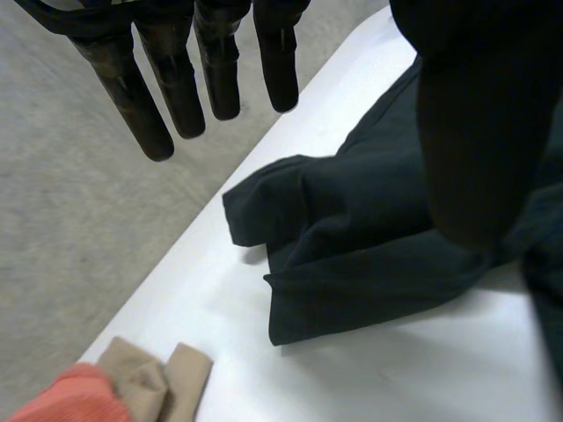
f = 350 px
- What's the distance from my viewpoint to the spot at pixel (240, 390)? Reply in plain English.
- From where the picture was taken, the spot at pixel (240, 390) is about 251 millimeters away.
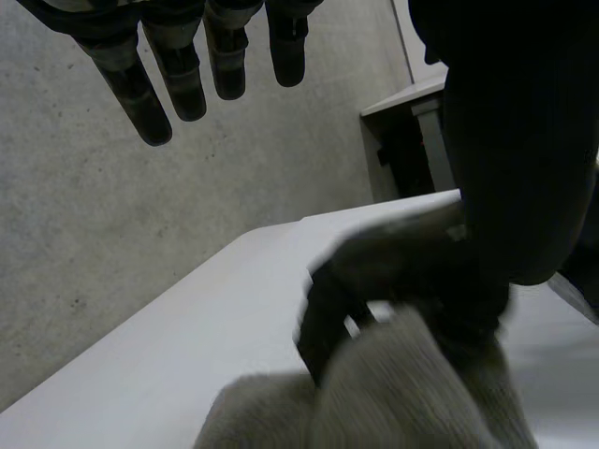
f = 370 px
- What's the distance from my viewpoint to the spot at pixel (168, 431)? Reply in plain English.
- From where the picture was taken, the spot at pixel (168, 431) is about 338 millimeters away.
